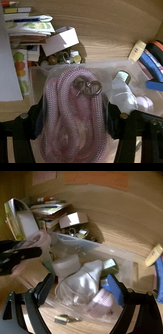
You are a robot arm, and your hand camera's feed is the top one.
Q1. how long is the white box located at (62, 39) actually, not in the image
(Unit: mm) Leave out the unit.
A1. 71

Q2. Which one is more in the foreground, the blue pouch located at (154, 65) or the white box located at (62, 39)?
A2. white box

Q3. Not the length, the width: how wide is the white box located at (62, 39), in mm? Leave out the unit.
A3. 34

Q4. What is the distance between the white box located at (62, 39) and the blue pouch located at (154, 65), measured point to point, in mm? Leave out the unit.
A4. 346

